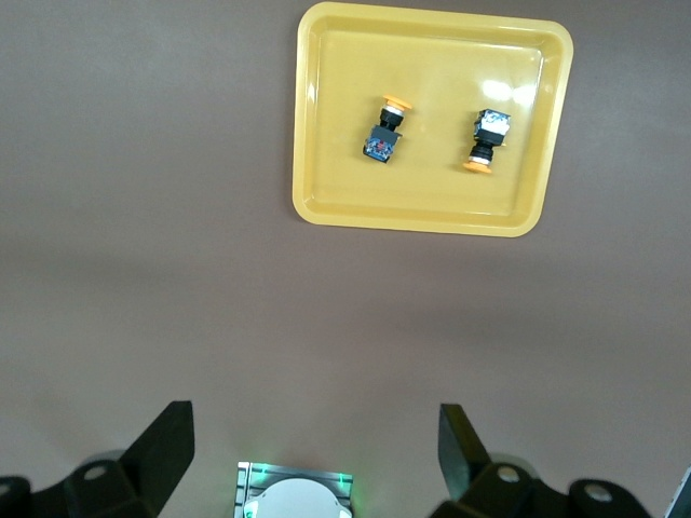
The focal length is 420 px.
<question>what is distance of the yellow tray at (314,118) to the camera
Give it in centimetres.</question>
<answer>~54.4 cm</answer>
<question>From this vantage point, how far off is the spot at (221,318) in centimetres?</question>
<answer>~62.5 cm</answer>
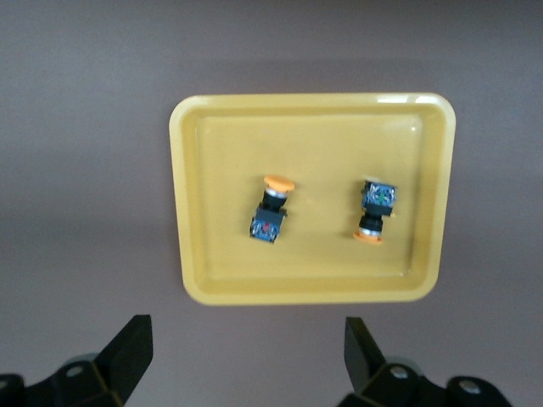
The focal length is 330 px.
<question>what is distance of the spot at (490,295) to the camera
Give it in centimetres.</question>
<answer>~46.5 cm</answer>
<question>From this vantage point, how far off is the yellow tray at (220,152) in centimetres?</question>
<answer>~41.4 cm</answer>
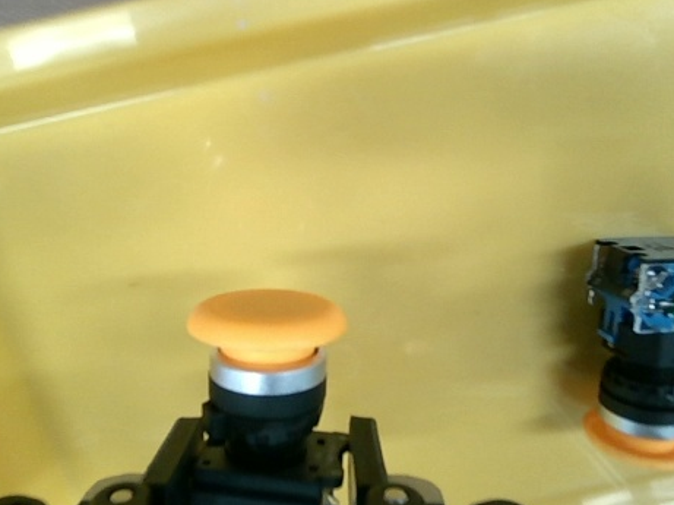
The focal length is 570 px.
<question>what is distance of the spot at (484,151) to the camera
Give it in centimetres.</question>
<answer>~19.5 cm</answer>
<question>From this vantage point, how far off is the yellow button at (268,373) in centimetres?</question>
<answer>~12.7 cm</answer>
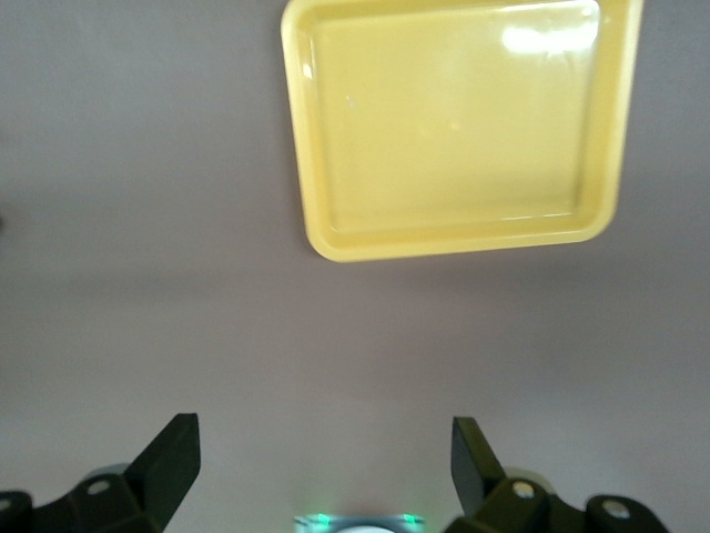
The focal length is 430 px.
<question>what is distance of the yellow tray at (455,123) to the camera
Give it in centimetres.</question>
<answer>~45.3 cm</answer>
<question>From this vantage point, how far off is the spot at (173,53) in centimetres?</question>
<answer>~42.5 cm</answer>
